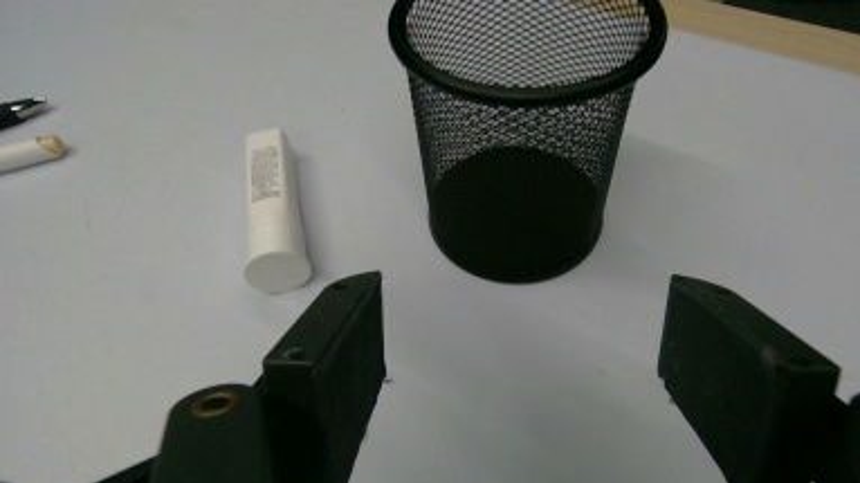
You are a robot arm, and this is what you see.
If the aim is to nudge the black pen @ x=28, y=108 so it ends up further from the white tube @ x=279, y=263, should the gripper contact the black pen @ x=28, y=108 on its right or left side from the camera's perspective? right
If the arm slides the white tube @ x=279, y=263 to the left in the image, does that move it toward or away from the black pen @ x=28, y=108? toward
Using top-left origin pixel coordinates, which of the black pen @ x=28, y=108 or the white tube @ x=279, y=263 has the minimum vertical coordinate? the black pen
